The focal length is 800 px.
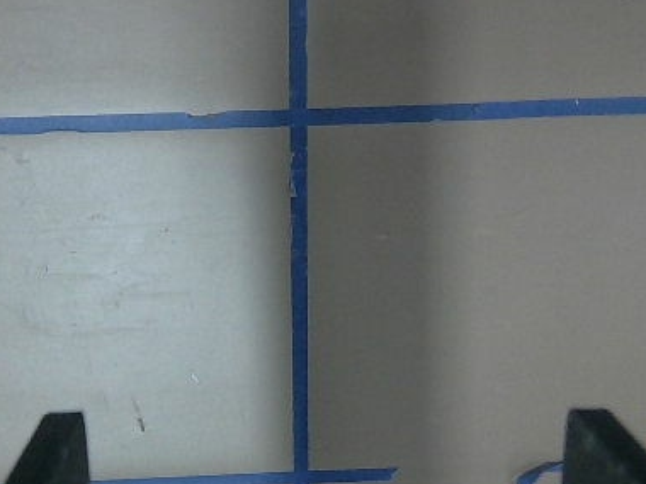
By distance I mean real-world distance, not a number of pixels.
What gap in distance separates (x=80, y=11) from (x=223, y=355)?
0.217 metres

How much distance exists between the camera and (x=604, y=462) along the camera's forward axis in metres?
0.130

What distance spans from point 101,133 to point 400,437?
267 millimetres

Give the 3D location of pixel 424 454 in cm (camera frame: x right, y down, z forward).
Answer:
(6.5, 13.8, 52.2)

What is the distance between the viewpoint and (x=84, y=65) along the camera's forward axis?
0.423 m

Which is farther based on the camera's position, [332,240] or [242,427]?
[242,427]

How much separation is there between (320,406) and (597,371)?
0.177 m

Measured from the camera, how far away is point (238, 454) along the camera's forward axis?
1.667 feet

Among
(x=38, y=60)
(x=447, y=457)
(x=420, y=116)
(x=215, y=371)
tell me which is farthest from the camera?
(x=447, y=457)

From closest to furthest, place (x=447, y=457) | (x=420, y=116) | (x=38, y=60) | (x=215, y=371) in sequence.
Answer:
(x=38, y=60) < (x=420, y=116) < (x=215, y=371) < (x=447, y=457)

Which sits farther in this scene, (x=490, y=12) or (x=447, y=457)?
(x=447, y=457)

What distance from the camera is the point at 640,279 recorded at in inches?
19.66

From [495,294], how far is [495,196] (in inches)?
2.45

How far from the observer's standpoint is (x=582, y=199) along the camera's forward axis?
1.571ft

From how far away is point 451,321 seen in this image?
1.623ft

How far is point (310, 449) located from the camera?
0.513 meters

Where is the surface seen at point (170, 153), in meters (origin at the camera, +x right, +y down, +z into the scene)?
(-0.086, -0.050, 0.443)

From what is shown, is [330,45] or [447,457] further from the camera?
[447,457]

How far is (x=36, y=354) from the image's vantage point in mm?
472

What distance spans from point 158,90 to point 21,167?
8.9 cm

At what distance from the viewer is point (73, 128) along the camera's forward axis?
433 mm

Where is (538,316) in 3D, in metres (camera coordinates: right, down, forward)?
(0.132, 0.046, 0.500)

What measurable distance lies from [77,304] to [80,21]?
164 mm
